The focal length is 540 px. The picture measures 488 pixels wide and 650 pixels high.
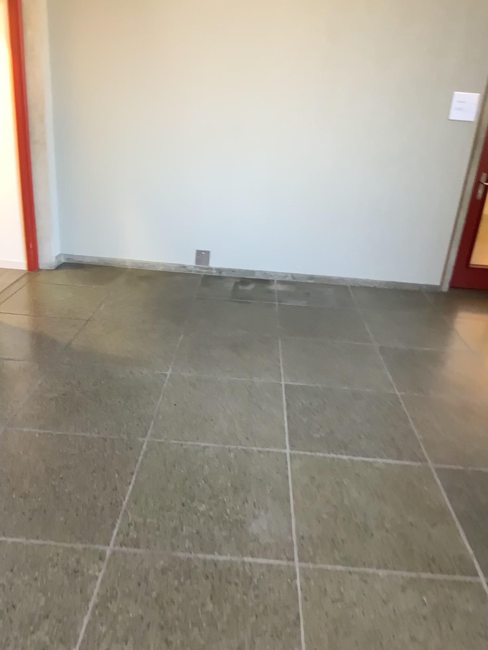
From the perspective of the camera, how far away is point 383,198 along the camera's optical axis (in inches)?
188

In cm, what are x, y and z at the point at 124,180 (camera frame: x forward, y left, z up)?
(478, 105, 122)

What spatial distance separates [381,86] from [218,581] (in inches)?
158

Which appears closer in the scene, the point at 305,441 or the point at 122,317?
the point at 305,441

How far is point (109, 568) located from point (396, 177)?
3.95 m

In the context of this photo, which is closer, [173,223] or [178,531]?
[178,531]

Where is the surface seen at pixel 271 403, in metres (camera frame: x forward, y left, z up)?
(3.00, -0.16, -0.48)

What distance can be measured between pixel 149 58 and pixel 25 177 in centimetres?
142

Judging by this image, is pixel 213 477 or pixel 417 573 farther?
pixel 213 477

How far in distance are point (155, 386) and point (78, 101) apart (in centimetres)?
282

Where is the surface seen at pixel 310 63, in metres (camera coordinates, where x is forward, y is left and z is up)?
(4.39, -0.55, 2.08)

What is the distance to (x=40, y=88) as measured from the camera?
4363 millimetres

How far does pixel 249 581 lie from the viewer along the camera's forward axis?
74.1 inches

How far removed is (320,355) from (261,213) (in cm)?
176

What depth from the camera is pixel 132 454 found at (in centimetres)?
248

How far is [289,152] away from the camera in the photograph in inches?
183

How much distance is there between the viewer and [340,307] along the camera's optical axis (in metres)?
4.46

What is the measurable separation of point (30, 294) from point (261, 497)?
9.17ft

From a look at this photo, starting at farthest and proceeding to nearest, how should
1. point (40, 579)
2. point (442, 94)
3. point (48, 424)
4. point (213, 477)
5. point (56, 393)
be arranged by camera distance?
point (442, 94), point (56, 393), point (48, 424), point (213, 477), point (40, 579)

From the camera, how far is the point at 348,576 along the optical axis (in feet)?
6.35

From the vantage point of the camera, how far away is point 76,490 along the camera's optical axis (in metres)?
2.23

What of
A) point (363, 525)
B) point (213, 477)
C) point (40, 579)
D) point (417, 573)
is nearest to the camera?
point (40, 579)

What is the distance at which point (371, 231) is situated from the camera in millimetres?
4867
